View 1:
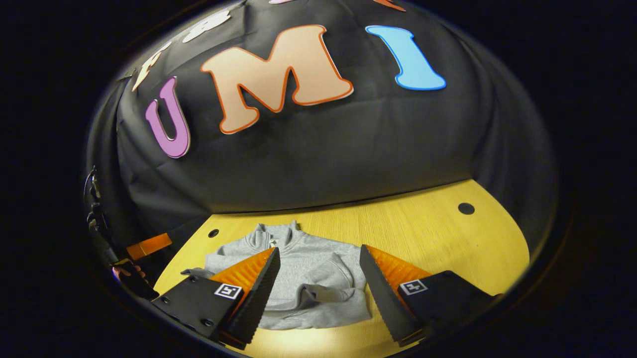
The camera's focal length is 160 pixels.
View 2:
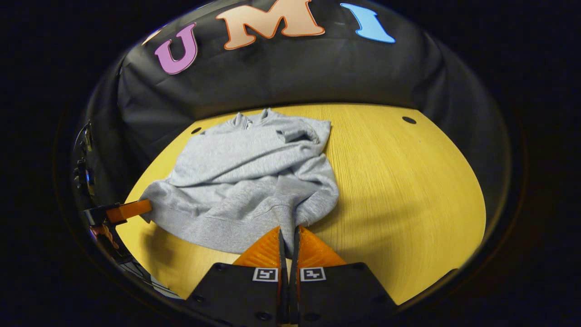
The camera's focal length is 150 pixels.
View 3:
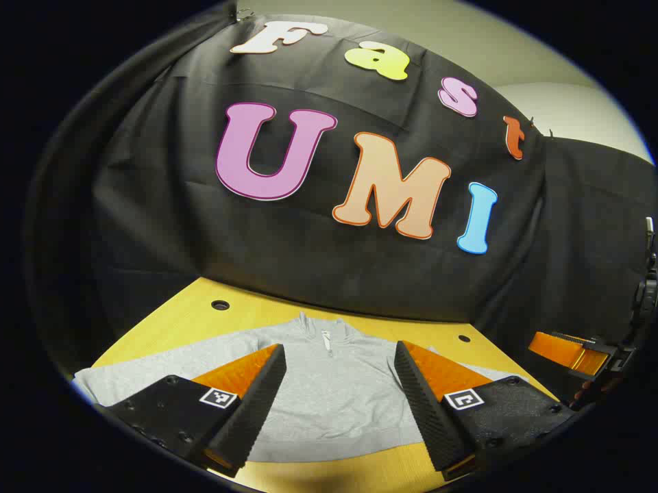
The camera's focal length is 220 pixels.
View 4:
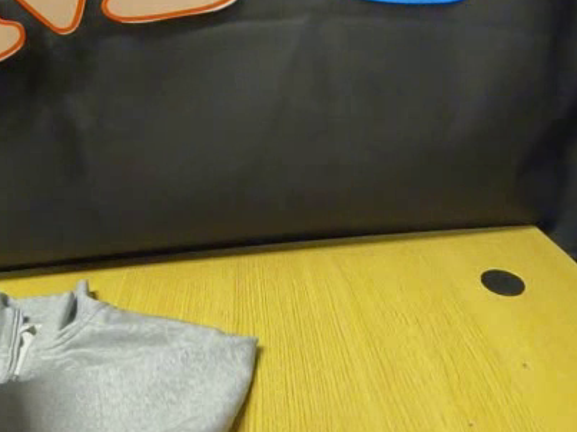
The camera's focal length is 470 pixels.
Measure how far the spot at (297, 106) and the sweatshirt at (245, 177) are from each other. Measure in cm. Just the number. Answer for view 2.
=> 40.4
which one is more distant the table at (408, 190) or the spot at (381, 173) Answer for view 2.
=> spot at (381, 173)
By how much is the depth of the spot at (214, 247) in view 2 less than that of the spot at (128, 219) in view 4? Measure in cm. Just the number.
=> 40.0
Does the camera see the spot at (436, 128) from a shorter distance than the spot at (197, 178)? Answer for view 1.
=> yes
